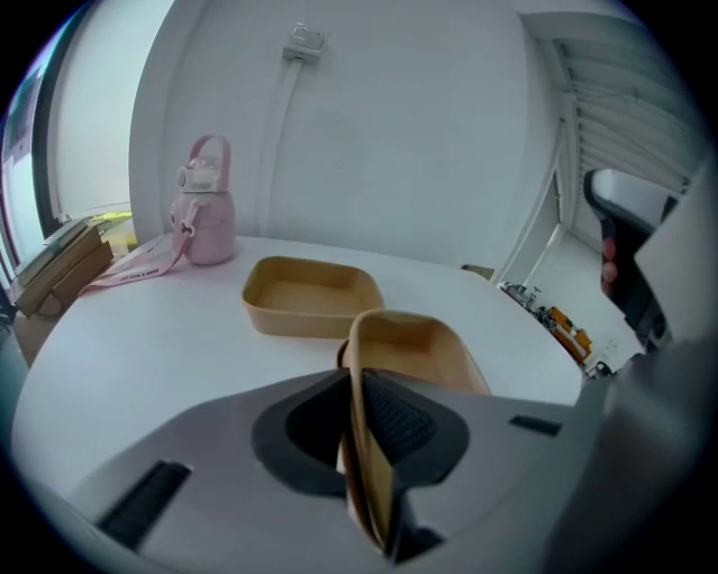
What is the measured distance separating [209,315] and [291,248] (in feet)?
0.796

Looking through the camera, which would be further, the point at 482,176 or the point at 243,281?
the point at 482,176

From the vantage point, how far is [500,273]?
4.829 feet

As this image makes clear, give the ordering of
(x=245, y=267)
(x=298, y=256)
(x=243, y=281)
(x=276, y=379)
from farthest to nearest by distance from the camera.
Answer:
(x=298, y=256), (x=245, y=267), (x=243, y=281), (x=276, y=379)

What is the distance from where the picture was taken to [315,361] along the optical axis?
169mm

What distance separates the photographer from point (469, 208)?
27.59 inches

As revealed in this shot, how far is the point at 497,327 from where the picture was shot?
34.7 cm

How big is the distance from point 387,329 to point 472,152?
848mm

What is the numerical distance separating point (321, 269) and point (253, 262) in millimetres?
144

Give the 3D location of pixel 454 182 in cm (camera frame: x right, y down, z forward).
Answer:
(39.3, -43.1, 57.7)

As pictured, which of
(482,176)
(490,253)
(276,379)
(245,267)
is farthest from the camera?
(490,253)

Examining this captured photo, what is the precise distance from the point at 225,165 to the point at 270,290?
20.0 centimetres

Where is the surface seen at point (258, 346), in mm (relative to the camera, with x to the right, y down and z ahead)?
(-107, 64, 161)

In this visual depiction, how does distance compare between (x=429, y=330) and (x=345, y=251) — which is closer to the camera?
(x=429, y=330)

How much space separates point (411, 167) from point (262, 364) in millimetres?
636

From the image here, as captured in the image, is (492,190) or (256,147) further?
(492,190)

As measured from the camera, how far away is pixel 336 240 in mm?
525

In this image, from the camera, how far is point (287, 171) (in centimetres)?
35.8

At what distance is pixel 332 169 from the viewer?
39.8 cm

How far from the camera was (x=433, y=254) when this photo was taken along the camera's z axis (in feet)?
2.527

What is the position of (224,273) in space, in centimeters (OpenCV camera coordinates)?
(-22.2, -2.2, 23.5)

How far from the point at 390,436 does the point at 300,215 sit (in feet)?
1.622

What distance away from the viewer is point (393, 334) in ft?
0.493
